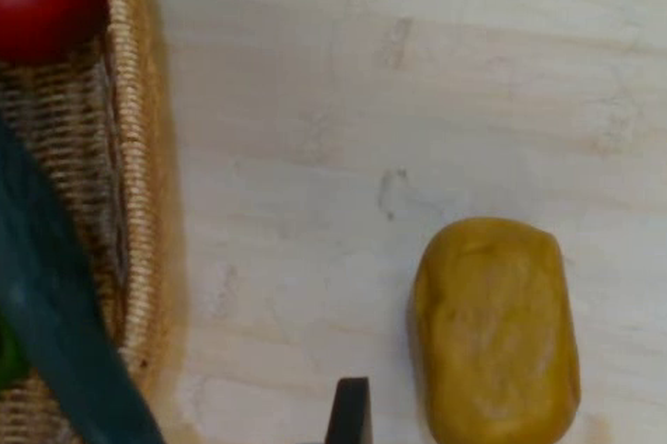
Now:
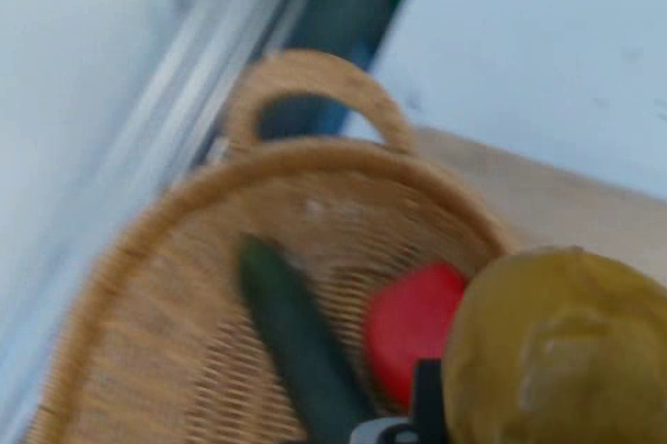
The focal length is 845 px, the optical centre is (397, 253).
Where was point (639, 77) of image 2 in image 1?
out of view
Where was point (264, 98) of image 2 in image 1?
out of view
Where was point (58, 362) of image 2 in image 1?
out of view
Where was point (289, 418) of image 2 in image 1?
out of view
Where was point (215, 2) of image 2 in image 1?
out of view
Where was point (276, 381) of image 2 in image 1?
out of view
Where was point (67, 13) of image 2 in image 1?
out of view
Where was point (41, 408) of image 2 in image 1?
out of view
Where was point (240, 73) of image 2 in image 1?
out of view
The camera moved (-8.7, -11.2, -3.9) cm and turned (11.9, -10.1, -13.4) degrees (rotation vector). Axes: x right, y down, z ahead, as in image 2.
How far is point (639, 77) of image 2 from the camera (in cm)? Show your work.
Same point in image 1: out of view, so can't triangulate
Depth ≈ 51.9 cm
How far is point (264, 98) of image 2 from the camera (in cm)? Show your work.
Same point in image 1: out of view, so can't triangulate
Depth ≈ 45.6 cm
